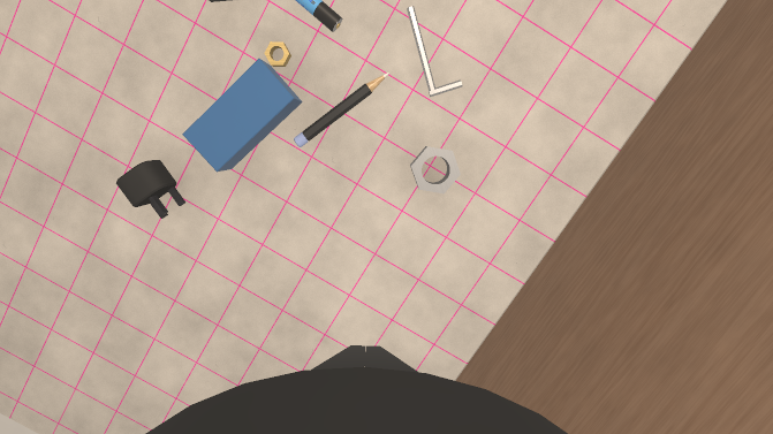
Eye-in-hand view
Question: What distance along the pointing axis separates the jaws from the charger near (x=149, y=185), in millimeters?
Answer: Around 274 mm forward.

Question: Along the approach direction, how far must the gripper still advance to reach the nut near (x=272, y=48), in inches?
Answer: About 11.9 in along the axis.

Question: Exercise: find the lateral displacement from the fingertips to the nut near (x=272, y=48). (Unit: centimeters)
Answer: 8.5 cm left, approximately.

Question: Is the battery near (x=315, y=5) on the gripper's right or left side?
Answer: Should be left.

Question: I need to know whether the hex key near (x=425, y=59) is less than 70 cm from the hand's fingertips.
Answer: yes

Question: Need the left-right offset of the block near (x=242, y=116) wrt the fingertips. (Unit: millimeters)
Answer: It comes to 106 mm left.

